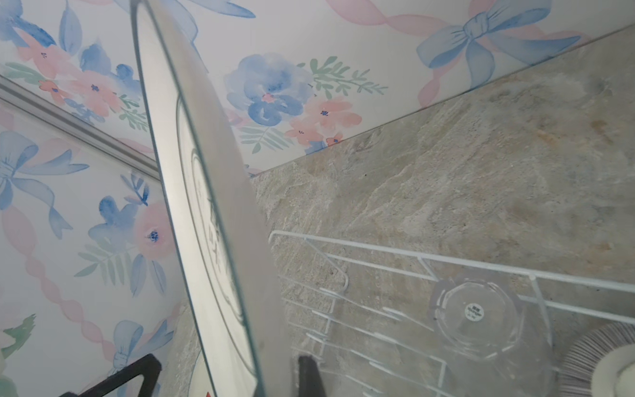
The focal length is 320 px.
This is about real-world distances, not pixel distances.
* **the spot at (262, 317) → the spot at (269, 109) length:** 20.8 inches
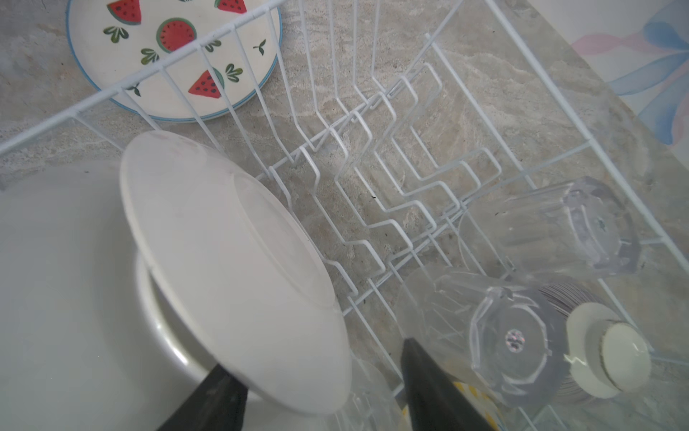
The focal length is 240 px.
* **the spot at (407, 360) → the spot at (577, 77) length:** 18.1 inches
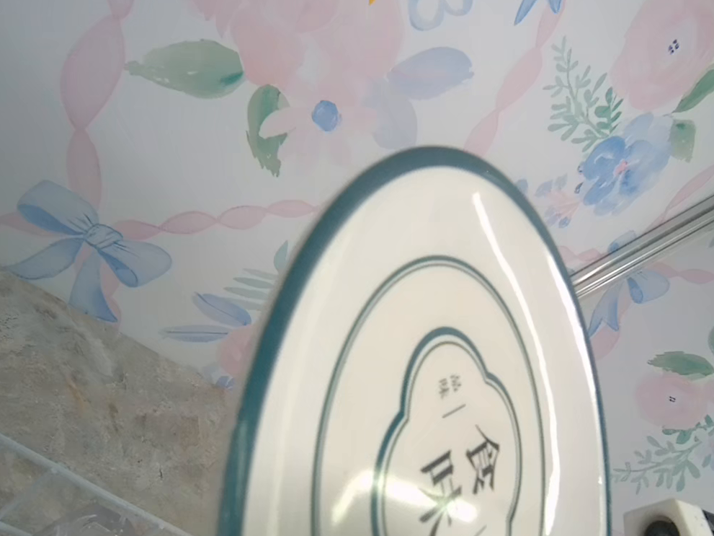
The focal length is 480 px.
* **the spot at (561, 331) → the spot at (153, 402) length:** 20.5 inches
